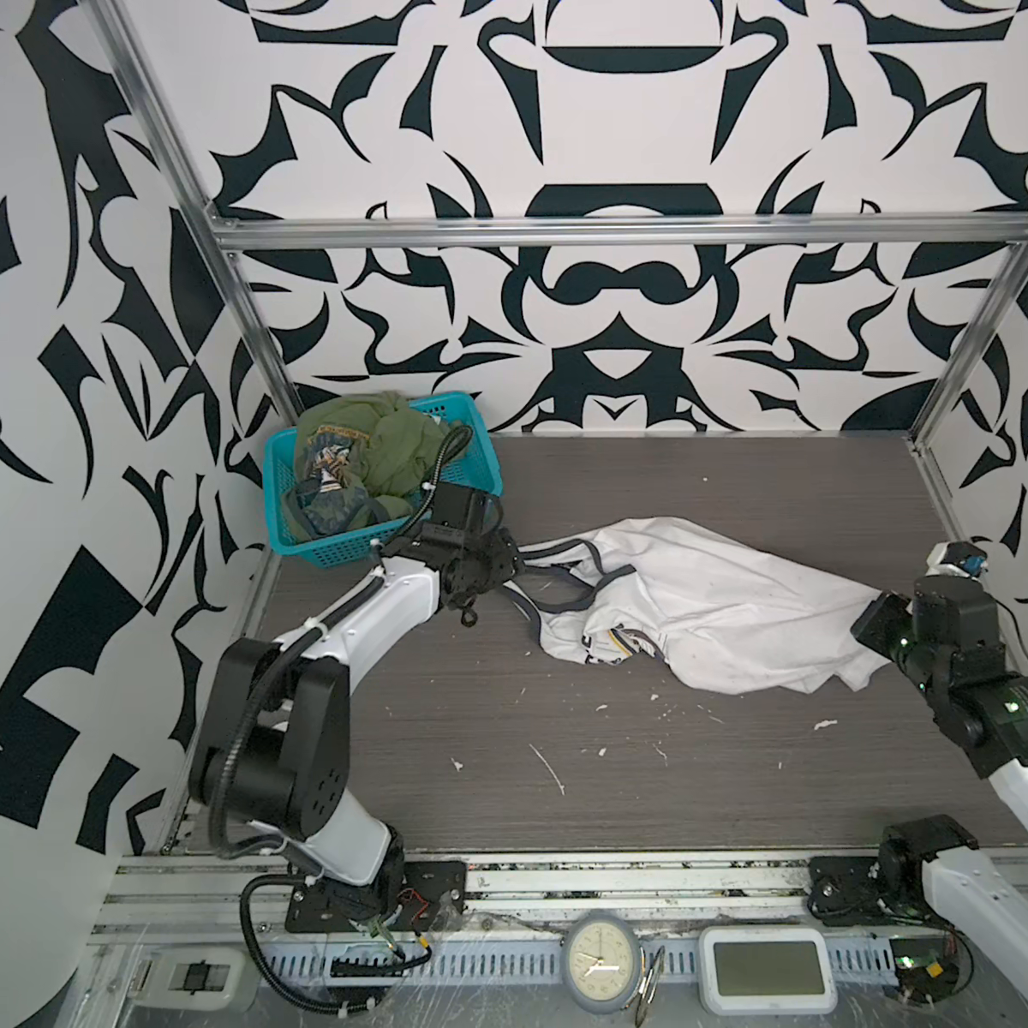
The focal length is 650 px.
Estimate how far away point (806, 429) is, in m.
1.279
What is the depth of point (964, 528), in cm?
116.4
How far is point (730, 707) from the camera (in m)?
0.901
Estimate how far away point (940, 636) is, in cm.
57.9
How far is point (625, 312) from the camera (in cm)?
108.4
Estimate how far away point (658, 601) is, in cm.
96.8
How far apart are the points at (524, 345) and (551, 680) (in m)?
0.572
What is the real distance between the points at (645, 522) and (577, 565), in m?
0.143
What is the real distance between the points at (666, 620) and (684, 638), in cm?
3.5
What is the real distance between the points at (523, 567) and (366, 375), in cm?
55.2
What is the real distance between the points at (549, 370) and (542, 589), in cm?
40.5
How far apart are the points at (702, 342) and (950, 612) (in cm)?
68.4
